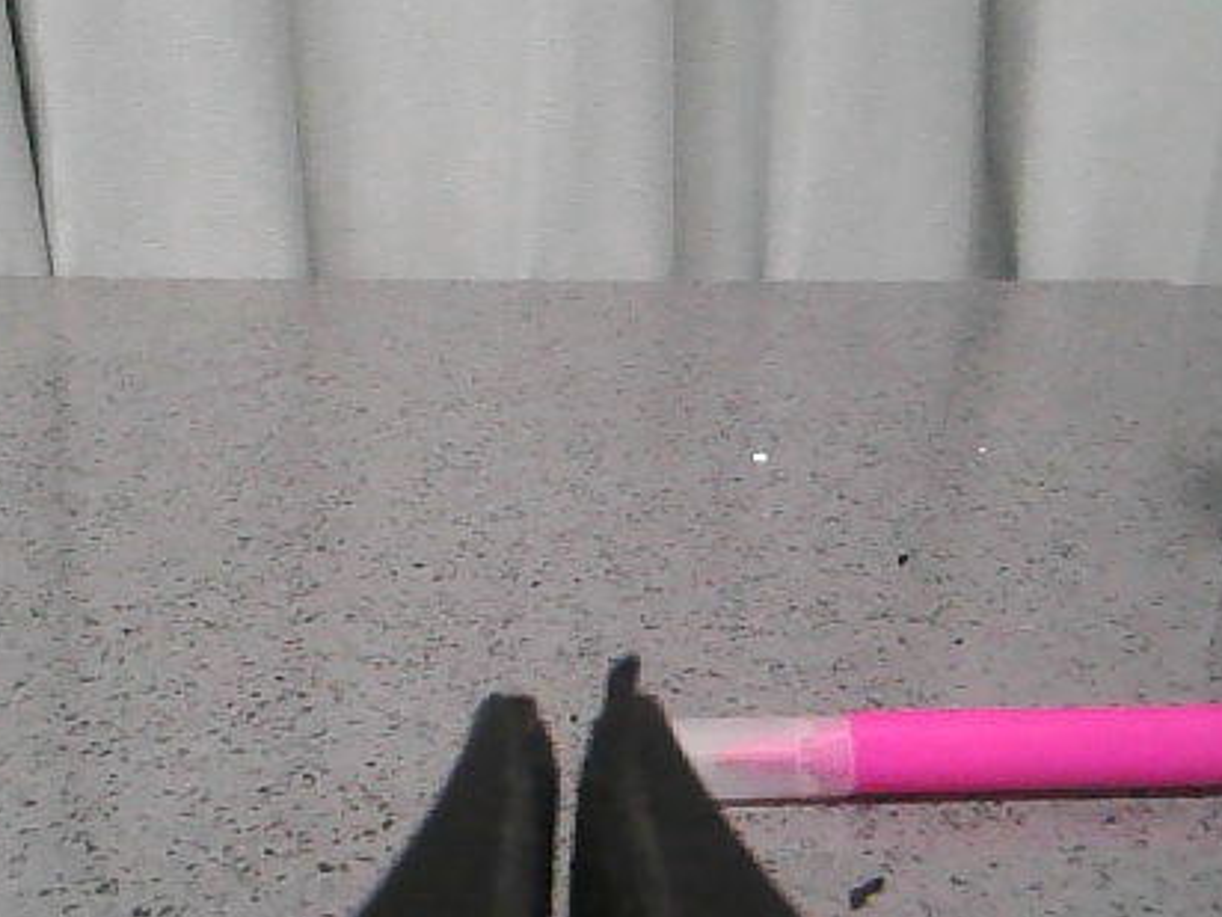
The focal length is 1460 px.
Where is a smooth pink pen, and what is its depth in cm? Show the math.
Location: (1015, 749)
Opposite edges: (1001, 706), (1004, 792)
Size in the image = sqrt((1004 - 1001)**2 + (792 - 706)**2) = 86 px
Physical size ~ 1.6 cm
Distance = focal length * physical size / size in the image = 1460 * 1.6 / 86 = 27.2 cm
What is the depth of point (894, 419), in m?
0.48
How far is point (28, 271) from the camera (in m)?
0.61
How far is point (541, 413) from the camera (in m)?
0.48
